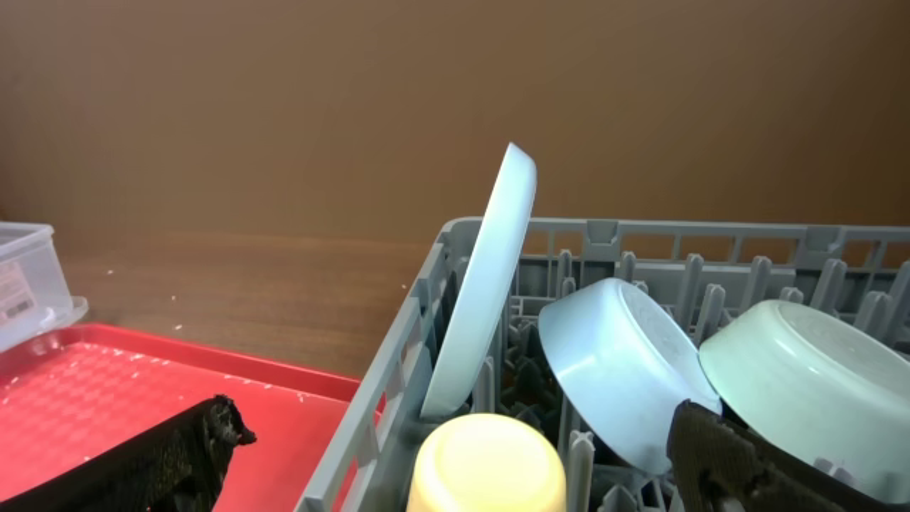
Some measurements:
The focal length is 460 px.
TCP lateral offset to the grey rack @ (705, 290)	21 cm to the right
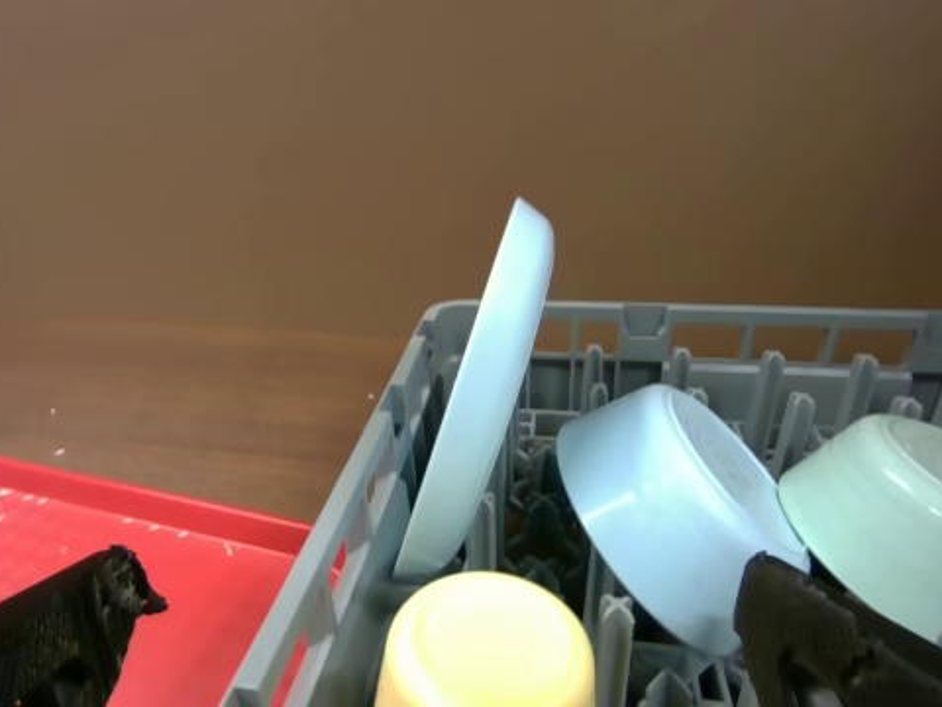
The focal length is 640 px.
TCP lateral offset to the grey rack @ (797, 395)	22 cm to the right
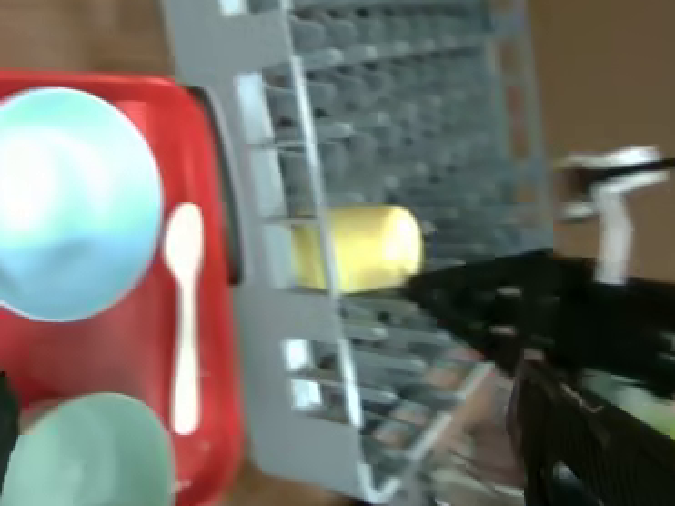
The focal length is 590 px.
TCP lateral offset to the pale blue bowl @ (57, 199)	12 cm to the left
